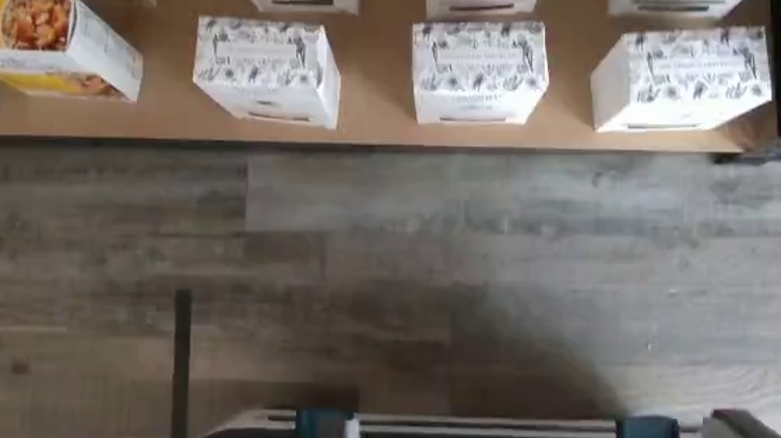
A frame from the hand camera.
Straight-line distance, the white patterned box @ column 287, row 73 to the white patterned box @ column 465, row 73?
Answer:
0.167 m
